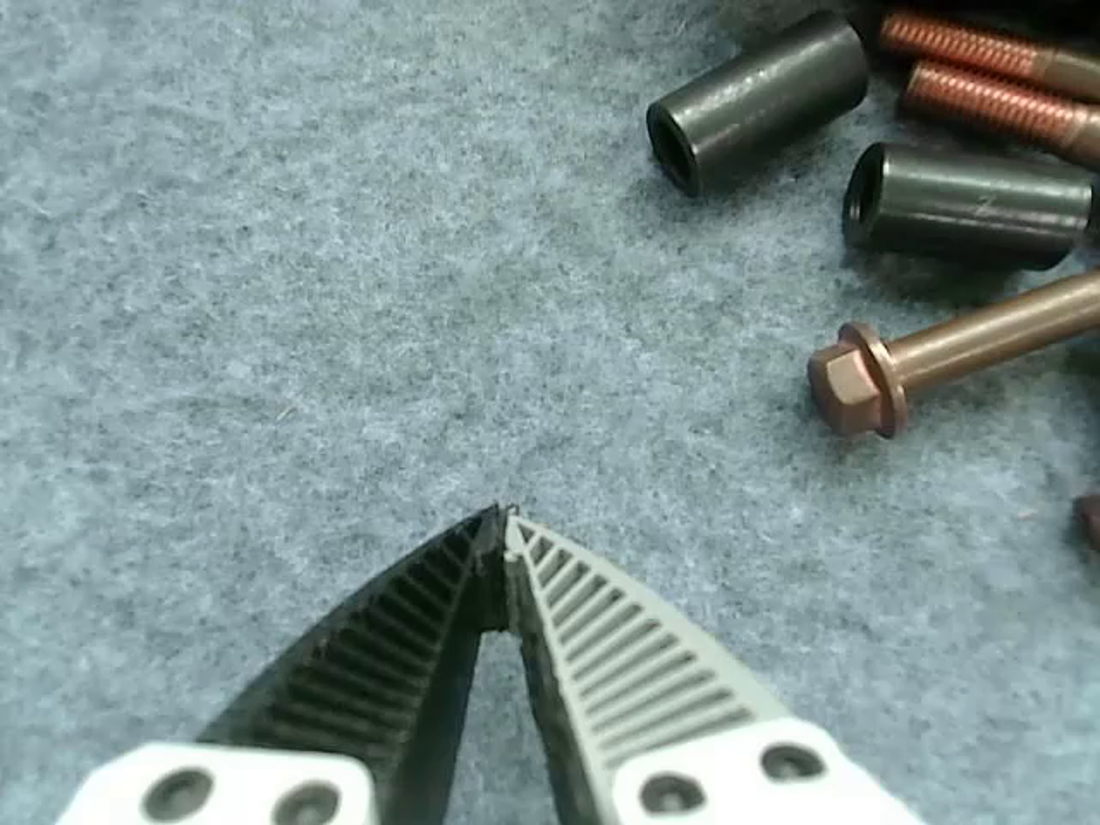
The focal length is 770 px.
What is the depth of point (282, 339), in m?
0.141
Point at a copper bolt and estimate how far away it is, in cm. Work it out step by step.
Pixel: (865, 377)
Endpoints: (813, 392), (1077, 335)
Size in the image = √((1077 − 813)² + (392 − 335)²) = 270 px
Physical size ≈ 4.3 cm
Depth = focal length × physical size ÷ size in the image = 770 × 4.3 ÷ 270 = 12.3 cm
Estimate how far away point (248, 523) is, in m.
0.138
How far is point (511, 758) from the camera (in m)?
0.134
